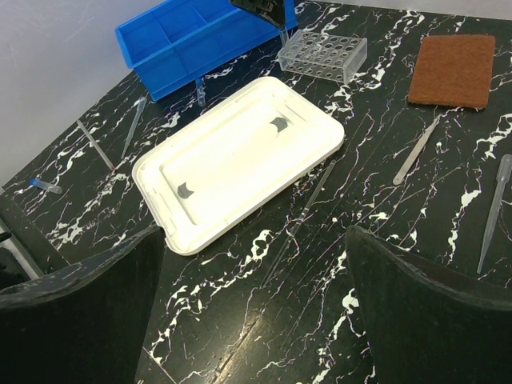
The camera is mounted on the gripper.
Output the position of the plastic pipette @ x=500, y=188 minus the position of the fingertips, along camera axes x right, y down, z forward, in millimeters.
(280, -27, 208)
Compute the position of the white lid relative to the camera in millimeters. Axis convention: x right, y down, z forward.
(-61, -42, 483)
